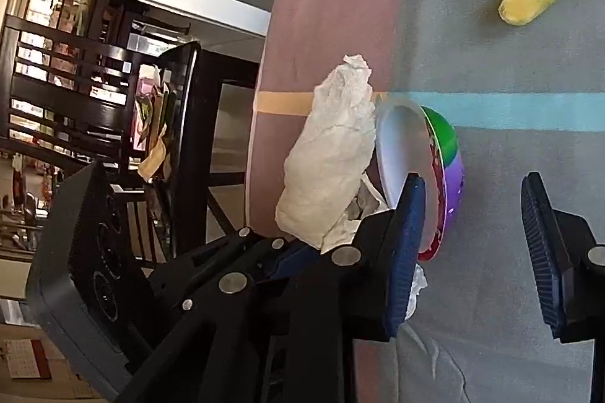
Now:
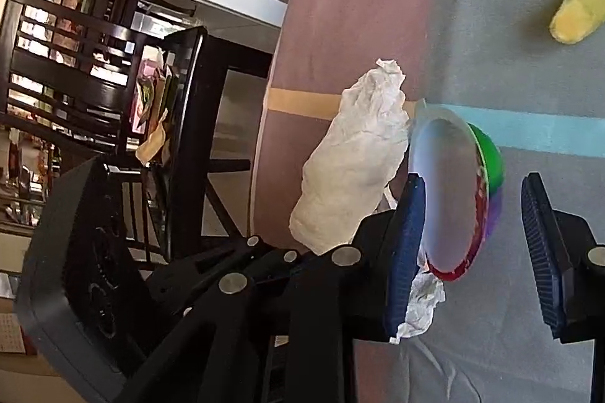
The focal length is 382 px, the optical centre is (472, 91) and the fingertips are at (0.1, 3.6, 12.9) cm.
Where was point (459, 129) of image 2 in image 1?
[416, 113]
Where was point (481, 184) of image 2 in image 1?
[436, 161]
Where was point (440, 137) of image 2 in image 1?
[402, 123]
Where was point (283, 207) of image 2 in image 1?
[270, 202]
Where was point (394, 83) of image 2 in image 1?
[361, 77]
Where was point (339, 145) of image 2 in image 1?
[315, 140]
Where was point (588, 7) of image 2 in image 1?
out of view
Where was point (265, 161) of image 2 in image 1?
[256, 162]
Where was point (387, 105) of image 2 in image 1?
[356, 99]
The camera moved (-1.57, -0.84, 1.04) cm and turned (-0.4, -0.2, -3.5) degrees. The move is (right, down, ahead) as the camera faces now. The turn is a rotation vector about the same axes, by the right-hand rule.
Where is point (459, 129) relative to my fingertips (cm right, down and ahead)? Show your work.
In image 1: (416, 113)
Lens distortion: small
Without the rotation = (416, 113) rotated by (0.4, 0.2, 3.5) degrees = (416, 107)
Parallax in x = 416 − 459 = -43 px
Pixels from centre = 416 − 472 = -56 px
Depth = (focal length × move right − pixels from centre × move ahead) ÷ parallax = (382 × (-1.57) − (-56) × 1.04) ÷ (-43) = (-599.74 − (-58.24)) ÷ (-43) = -541.5 ÷ (-43) = 12.6 cm
Right of the camera = (x − centre x) × depth ÷ focal length = (459 − 472) × 12.6 ÷ 382 = -0.4 cm
Down from the camera = (y − centre y) × depth ÷ focal length = (129 − 91) × 12.6 ÷ 382 = 1.3 cm
From the fingertips = (right, down, depth) − fingertips = (-0.4, 1.3, 12.6) − (0.1, 3.6, 12.9) = (-0.5, -2.3, -0.3) cm
Would closing now pinch that exact spot? no
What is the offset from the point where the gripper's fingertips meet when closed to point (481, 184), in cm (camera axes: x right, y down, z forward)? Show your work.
In image 1: (436, 161)
Lens distortion: small
Without the rotation = (436, 161) rotated by (0.4, 0.2, 3.5) degrees = (433, 156)
Parallax in x = 433 − 481 = -48 px
Pixels from centre = 433 − 472 = -39 px
Depth = (focal length × move right − pixels from centre × move ahead) ÷ parallax = (382 × (-1.57) − (-39) × 1.04) ÷ (-48) = (-599.74 − (-40.56)) ÷ (-48) = -559.18 ÷ (-48) = 11.6 cm
Right of the camera = (x − centre x) × depth ÷ focal length = (481 − 472) × 11.6 ÷ 382 = 0.3 cm
Down from the camera = (y − centre y) × depth ÷ focal length = (184 − 91) × 11.6 ÷ 382 = 2.8 cm
From the fingertips = (right, down, depth) − fingertips = (0.3, 2.8, 11.6) − (0.1, 3.6, 12.9) = (0.2, -0.8, -1.3) cm
Would closing now pinch that exact spot? maybe
